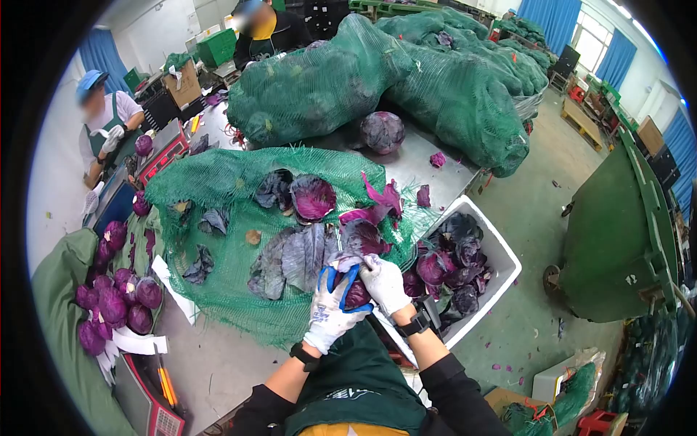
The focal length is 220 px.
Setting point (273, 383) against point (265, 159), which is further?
point (265, 159)

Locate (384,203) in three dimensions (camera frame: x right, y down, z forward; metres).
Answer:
(0.039, -0.063, 0.544)

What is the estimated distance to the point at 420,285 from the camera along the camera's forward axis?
739 mm

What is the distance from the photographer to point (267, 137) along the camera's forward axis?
0.63 metres

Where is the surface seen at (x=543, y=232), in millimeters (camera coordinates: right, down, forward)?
(1538, 29, 1517)

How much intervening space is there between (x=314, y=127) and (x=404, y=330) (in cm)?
57.4

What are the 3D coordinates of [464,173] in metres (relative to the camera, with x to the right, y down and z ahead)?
(0.316, -0.184, 0.668)

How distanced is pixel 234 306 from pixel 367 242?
1.143 feet

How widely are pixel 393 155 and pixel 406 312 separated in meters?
0.51

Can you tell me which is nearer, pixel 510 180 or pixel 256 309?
pixel 256 309

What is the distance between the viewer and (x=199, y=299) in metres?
0.37

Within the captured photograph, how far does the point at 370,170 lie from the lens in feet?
1.95

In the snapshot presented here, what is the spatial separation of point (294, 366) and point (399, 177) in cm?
55.6

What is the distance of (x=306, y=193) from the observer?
0.58 meters

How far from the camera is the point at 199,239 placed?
0.54m

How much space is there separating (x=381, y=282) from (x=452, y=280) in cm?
46.4

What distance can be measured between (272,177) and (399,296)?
1.448ft

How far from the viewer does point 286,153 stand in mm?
533

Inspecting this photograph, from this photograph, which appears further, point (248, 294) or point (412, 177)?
point (412, 177)

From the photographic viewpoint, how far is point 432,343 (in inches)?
14.08

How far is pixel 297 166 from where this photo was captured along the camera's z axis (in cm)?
53.7

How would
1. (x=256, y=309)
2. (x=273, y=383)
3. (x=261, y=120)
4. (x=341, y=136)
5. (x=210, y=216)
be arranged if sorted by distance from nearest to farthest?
1. (x=273, y=383)
2. (x=256, y=309)
3. (x=210, y=216)
4. (x=261, y=120)
5. (x=341, y=136)

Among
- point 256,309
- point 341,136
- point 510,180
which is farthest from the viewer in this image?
point 510,180
